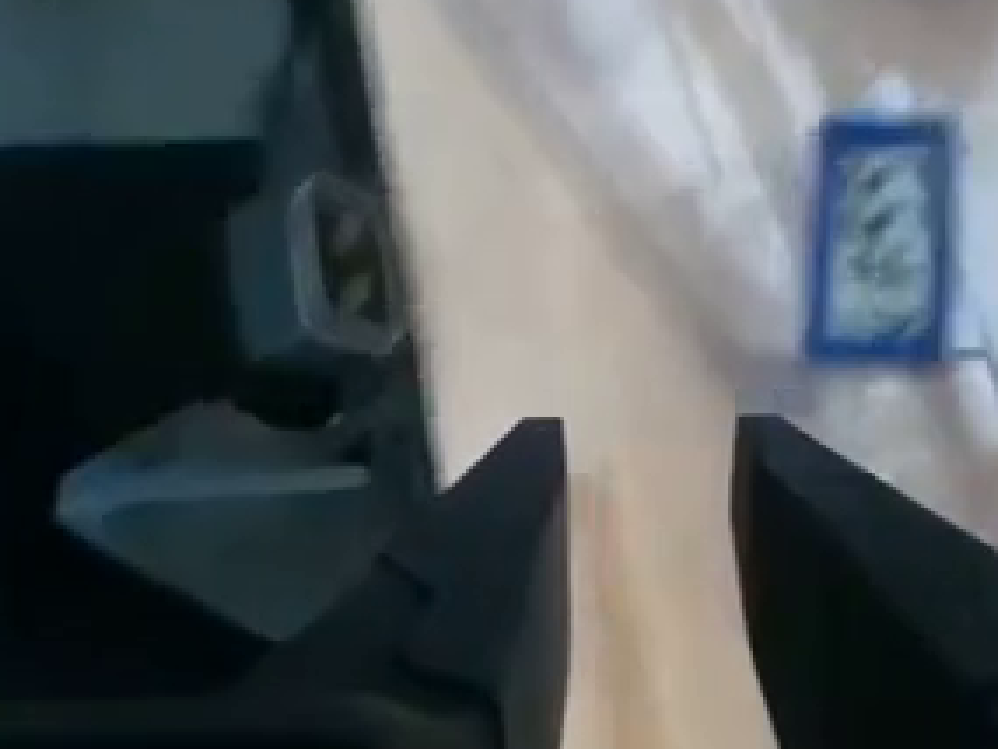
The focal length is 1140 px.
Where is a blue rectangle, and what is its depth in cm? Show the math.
Location: (877, 232)
Edge pixels: (877, 363), (886, 122)
Apparent size = √((886 − 877)² + (363 − 122)²) = 241 px
Real size ≈ 6.0 cm
Depth = focal length × real size ÷ apparent size = 1140 × 6.0 ÷ 241 = 28.4 cm
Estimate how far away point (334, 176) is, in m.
0.35
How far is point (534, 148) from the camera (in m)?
0.34
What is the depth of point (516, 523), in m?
0.08
